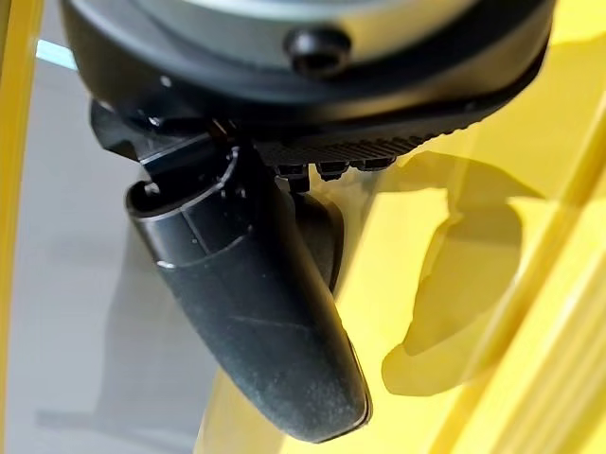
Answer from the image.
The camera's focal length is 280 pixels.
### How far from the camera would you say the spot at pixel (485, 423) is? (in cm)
About 11.5 centimeters

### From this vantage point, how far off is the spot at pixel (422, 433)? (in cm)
About 13.9 centimeters

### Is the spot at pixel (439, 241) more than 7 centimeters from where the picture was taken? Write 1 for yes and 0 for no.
1

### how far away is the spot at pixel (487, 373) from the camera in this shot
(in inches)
About 4.6 inches

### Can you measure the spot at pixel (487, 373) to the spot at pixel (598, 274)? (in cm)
About 5.5 centimeters

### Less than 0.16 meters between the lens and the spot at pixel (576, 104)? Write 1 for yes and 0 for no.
1

